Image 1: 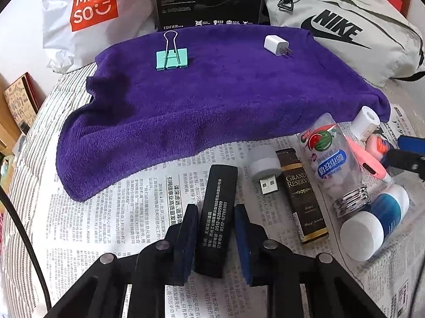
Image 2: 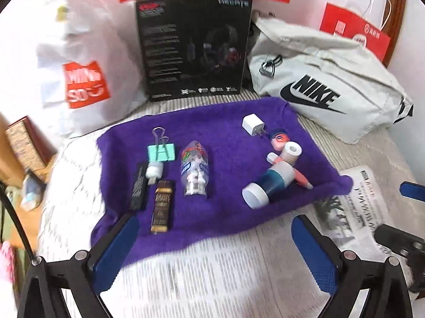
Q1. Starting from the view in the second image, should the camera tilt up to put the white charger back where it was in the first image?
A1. No.

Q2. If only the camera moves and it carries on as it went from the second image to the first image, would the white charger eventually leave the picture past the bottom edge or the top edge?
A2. The top edge.

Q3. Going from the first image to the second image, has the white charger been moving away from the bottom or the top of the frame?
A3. The top.

